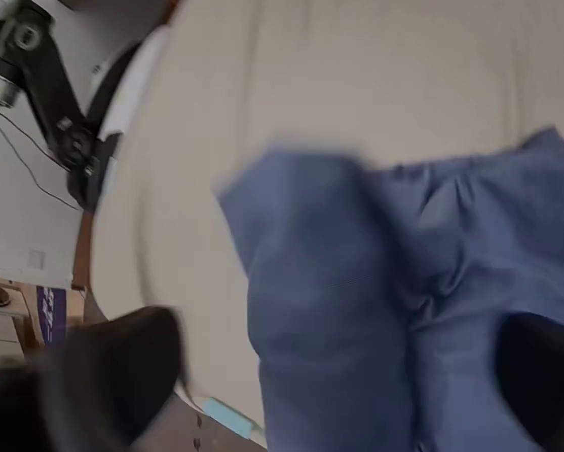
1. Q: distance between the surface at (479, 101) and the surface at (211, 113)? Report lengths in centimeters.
24.2
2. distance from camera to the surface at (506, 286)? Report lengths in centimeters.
13.0
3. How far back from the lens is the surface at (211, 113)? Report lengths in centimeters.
27.3
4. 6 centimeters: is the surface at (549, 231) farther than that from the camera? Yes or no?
Yes
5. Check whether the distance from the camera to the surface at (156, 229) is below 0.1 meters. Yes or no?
No
